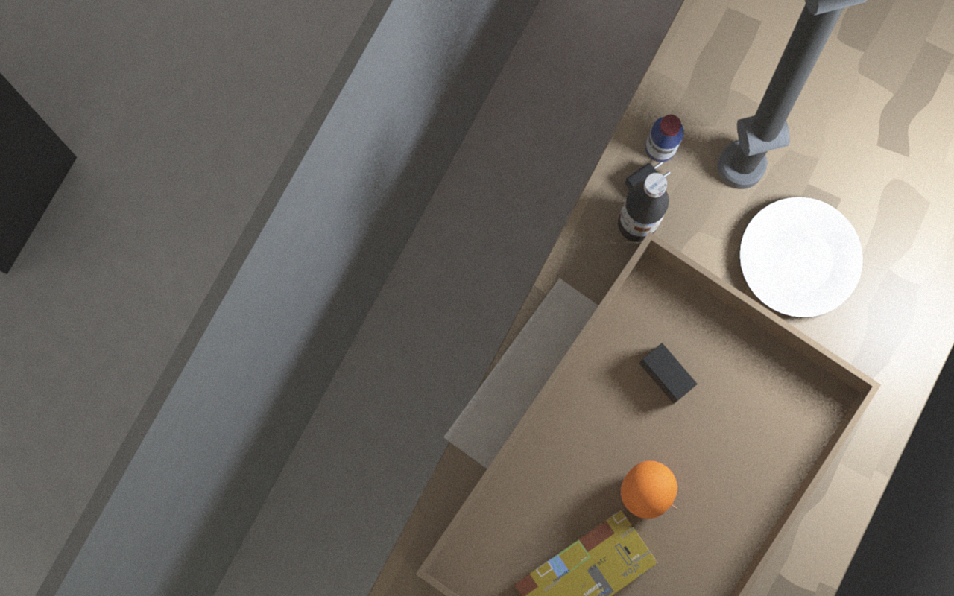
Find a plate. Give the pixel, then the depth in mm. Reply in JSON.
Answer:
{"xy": [801, 257], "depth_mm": 2297}

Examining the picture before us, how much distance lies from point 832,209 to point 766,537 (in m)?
0.501

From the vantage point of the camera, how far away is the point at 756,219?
7.508 ft

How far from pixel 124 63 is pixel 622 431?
56.17 inches

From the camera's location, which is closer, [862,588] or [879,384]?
[879,384]

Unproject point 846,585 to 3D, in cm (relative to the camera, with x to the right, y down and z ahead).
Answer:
(66.1, 51.6, 272.3)

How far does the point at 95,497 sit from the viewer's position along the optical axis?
5.840ft

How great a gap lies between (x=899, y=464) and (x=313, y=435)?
110.7 cm

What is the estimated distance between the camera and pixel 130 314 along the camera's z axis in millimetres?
2996

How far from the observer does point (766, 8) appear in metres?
2.375

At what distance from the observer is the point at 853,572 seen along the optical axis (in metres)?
2.720

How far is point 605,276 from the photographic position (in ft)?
7.526

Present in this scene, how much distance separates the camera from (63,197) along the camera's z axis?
3039 millimetres

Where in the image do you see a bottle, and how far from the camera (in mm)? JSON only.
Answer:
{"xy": [664, 138], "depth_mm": 2232}

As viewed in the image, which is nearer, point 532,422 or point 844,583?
point 532,422

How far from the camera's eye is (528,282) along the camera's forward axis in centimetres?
301.5

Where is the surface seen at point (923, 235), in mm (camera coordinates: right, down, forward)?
(678, -95, 2309)

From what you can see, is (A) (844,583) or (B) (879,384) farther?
(A) (844,583)

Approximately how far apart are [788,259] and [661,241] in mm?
214
